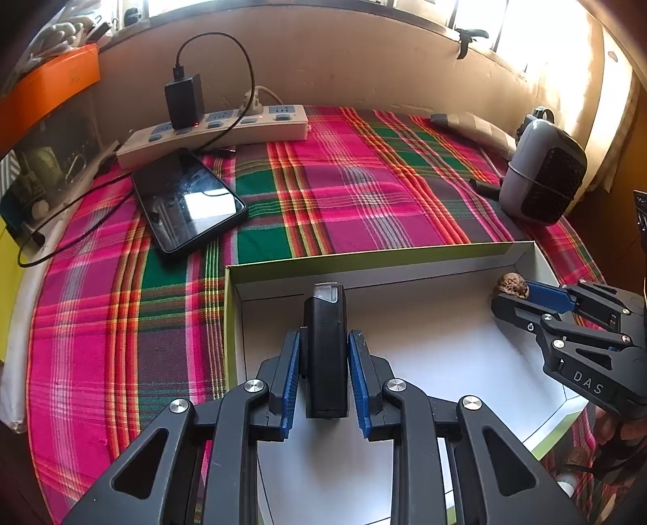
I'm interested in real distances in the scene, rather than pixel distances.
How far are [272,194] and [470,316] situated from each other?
184 mm

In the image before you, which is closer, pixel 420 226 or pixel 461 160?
pixel 420 226

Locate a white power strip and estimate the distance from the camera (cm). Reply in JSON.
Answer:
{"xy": [214, 133], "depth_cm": 23.4}

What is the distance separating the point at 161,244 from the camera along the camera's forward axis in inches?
6.01

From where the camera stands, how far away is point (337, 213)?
0.646 ft

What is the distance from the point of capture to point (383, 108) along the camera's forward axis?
0.404m

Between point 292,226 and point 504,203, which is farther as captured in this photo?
point 504,203

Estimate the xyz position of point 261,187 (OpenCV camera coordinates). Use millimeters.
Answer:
(-55, -77, 207)

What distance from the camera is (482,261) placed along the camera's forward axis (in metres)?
0.165

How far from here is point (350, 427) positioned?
0.111 m

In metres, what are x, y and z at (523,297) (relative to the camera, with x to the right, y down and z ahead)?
(0.149, 0.017, 0.140)

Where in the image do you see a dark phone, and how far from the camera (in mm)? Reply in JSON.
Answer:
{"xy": [189, 200], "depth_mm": 181}

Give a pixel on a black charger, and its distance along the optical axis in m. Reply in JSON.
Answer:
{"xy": [184, 101], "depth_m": 0.205}

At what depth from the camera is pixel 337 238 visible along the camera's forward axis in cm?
18.1

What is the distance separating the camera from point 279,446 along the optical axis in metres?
0.101

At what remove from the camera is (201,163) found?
0.695 ft

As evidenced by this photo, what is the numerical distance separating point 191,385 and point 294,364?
71 mm

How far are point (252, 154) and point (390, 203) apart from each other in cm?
15.5

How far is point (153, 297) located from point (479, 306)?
0.763 feet

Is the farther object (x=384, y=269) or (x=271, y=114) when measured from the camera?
(x=271, y=114)

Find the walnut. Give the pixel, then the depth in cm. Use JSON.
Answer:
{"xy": [513, 284], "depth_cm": 14.7}
